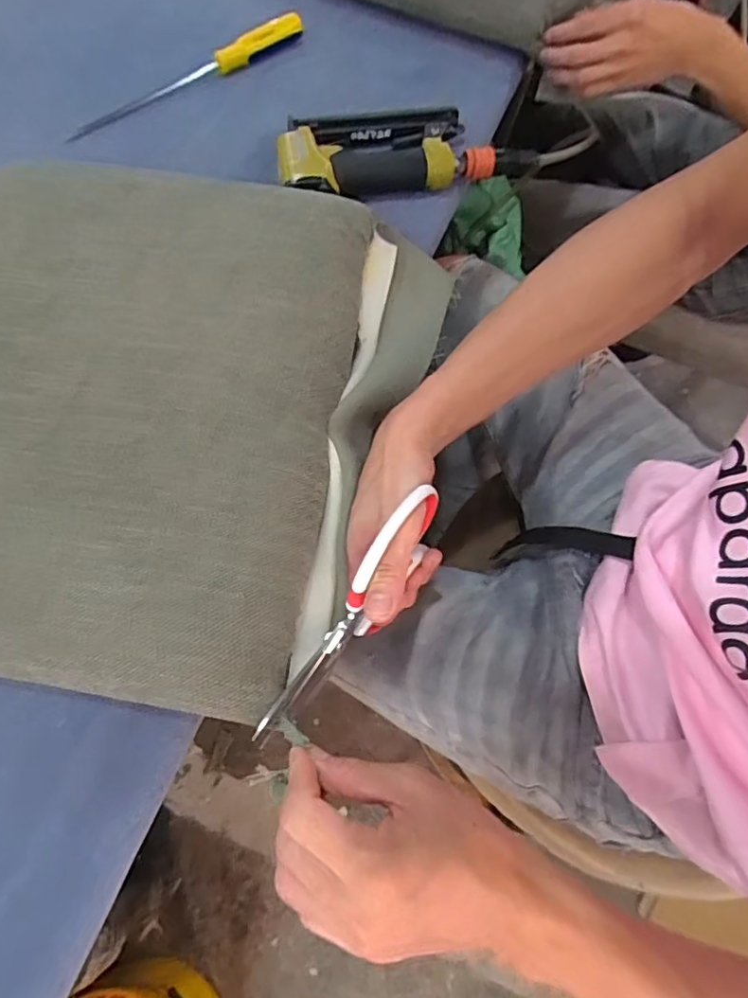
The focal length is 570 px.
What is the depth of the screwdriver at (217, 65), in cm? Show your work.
Edge pixels: (70, 141), (299, 13)
Actual size across the view ≈ 30.6 cm
Size in the image = sqrt((299 - 70)^2 + (141 - 13)^2) = 262 px
Depth = focal length * actual size / size in the image = 570 * 30.6 / 262 = 66.6 cm
